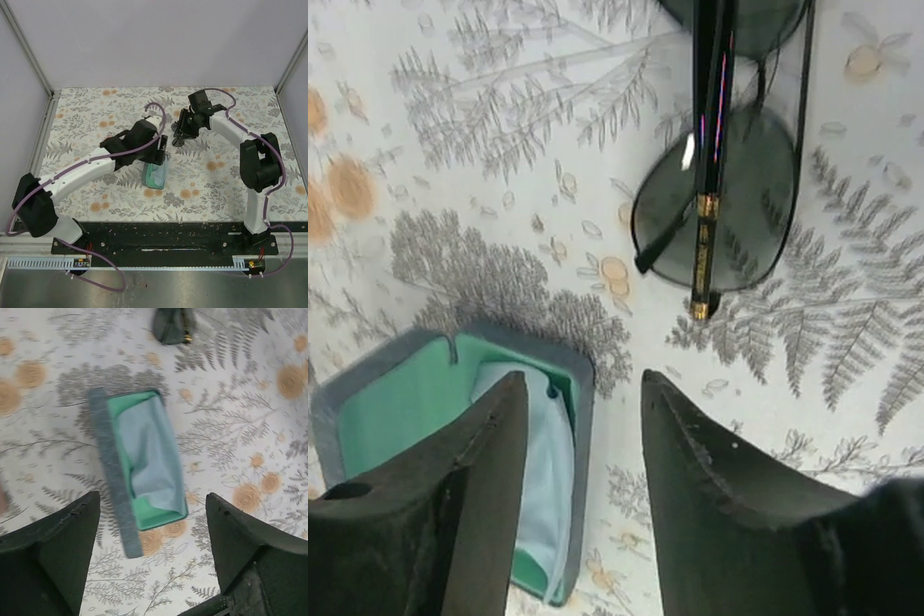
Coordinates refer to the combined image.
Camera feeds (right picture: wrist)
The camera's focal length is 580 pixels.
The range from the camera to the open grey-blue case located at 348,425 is 215 millimeters.
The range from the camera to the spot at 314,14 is 237 millimeters.
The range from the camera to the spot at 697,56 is 156 millimeters.
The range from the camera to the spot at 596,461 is 276 millimeters.
